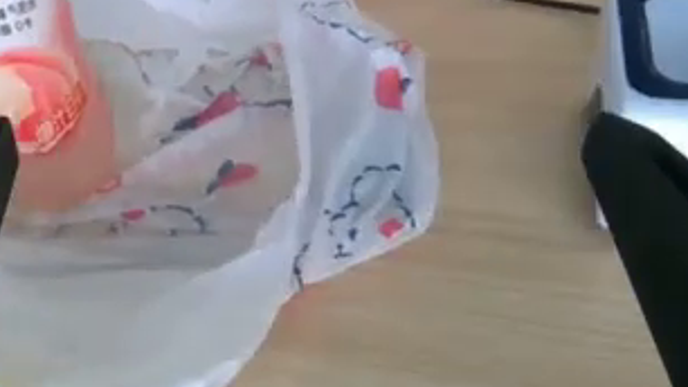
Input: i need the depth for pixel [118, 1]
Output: 45.5 cm
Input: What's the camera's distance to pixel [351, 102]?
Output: 34.5 cm
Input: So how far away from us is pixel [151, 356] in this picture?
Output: 23.0 cm
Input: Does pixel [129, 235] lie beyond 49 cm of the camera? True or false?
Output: False
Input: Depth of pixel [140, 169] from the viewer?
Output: 37.0 cm
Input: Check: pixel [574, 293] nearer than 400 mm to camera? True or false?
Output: True
